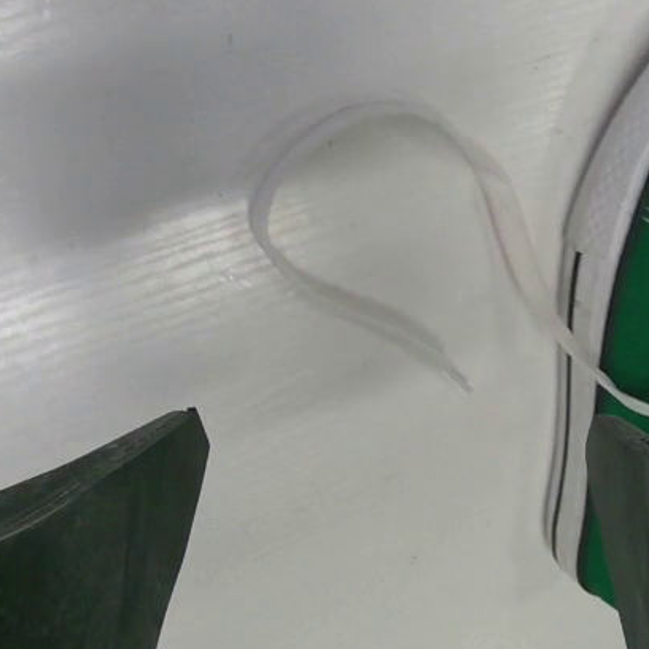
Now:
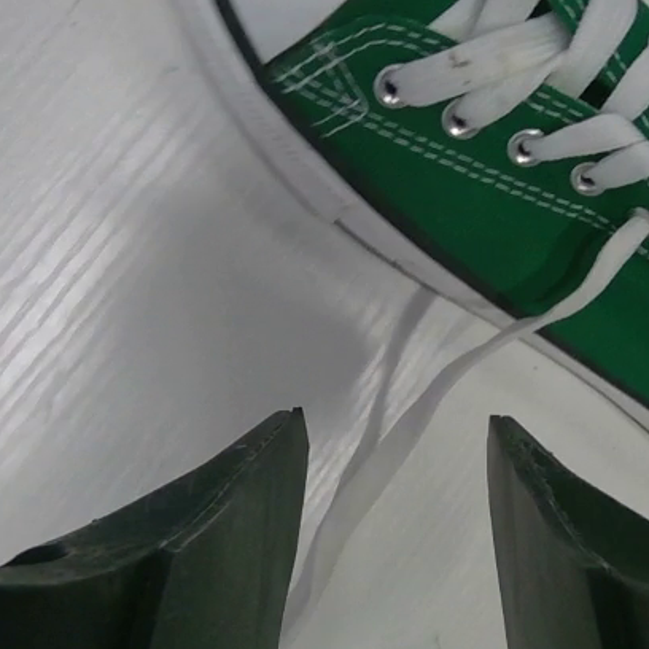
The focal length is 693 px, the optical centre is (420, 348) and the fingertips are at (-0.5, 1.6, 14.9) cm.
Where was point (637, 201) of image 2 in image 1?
out of view
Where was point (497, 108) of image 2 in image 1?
out of view
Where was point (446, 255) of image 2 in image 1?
[616, 332]
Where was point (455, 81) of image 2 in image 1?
out of view
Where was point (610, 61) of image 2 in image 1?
out of view
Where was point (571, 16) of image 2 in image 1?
out of view
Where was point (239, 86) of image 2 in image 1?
[640, 150]
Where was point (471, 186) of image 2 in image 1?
out of view
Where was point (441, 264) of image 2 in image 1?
[607, 333]
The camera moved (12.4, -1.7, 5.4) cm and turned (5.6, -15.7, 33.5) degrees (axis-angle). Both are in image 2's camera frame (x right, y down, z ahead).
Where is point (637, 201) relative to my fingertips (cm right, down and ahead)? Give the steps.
Match in image 1: out of view, so can't triangulate
Estimated depth ≈ 16.2 cm
Right of the camera = (x - centre x) · depth / focal length = (637 - 420) · 16.2 / 693 = 5.1 cm
Down from the camera = (y - centre y) · depth / focal length = (201 - 348) · 16.2 / 693 = -3.4 cm
Offset = (right, down, depth) - fingertips = (5.1, -3.4, 16.2) - (-0.5, 1.6, 14.9) = (5.6, -5.0, 1.3) cm
Between the fingers? no
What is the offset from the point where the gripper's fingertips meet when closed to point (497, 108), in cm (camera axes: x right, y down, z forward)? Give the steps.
Match in image 1: out of view, so can't triangulate
Estimated depth ≈ 15.2 cm
Right of the camera = (x - centre x) · depth / focal length = (497 - 420) · 15.2 / 693 = 1.7 cm
Down from the camera = (y - centre y) · depth / focal length = (108 - 348) · 15.2 / 693 = -5.3 cm
Offset = (right, down, depth) - fingertips = (1.7, -5.3, 15.2) - (-0.5, 1.6, 14.9) = (2.2, -6.9, 0.3) cm
Between the fingers? no
